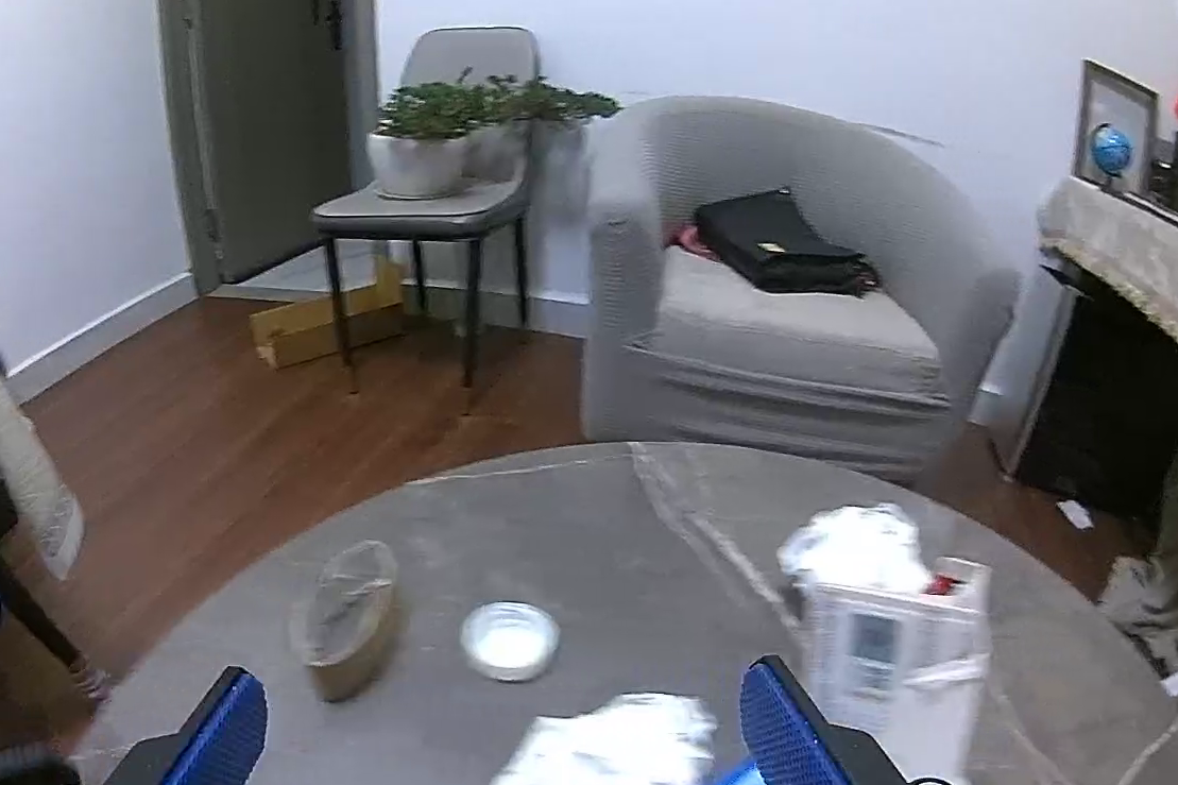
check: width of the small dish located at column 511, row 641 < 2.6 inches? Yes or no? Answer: Yes.
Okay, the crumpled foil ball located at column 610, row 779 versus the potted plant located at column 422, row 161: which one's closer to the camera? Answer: The crumpled foil ball.
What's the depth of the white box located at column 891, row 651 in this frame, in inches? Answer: 6.0 inches.
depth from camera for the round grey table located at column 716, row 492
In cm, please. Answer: 31.4 centimetres.
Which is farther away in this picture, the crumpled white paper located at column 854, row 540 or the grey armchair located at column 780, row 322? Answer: The grey armchair.
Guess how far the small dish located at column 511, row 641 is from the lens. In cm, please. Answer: 23.1 centimetres.
